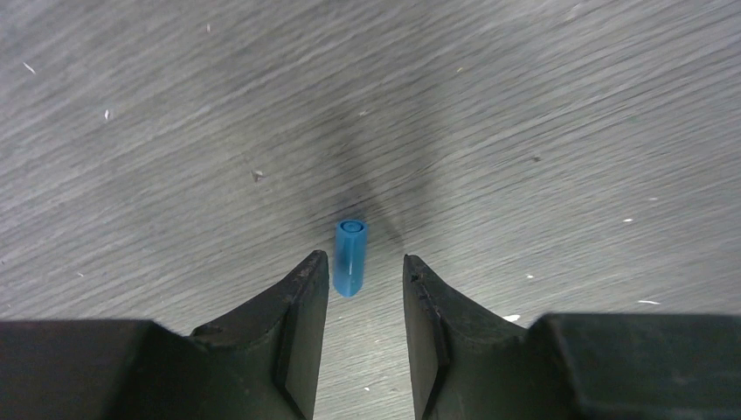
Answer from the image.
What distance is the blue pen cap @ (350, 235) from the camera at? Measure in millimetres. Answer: 145
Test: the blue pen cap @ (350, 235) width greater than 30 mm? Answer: No.
